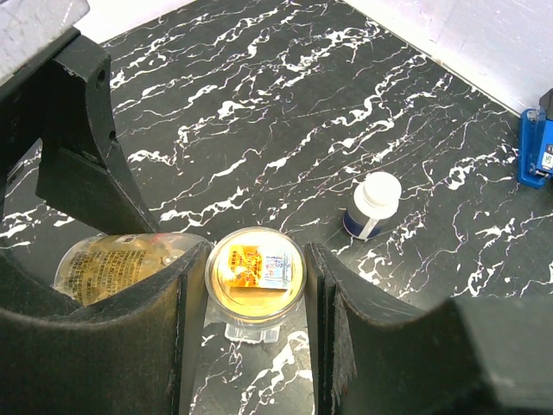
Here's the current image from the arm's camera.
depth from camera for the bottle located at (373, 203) About 35.8 cm.
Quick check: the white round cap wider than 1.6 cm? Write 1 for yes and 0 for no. 1
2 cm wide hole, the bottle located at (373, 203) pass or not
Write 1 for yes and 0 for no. 0
